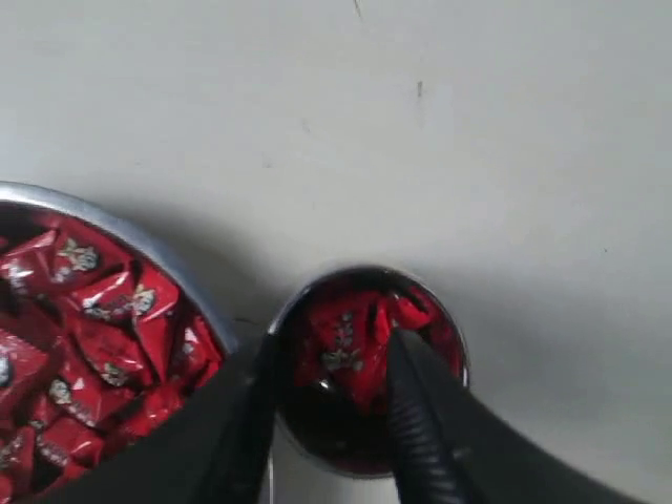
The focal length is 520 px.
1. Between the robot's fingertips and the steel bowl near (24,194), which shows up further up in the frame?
The steel bowl near (24,194) is further up in the frame.
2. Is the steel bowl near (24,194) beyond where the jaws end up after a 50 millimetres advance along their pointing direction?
yes
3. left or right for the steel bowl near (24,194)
Pretty sure it's left.
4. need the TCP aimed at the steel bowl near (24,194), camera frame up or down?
Shift up.
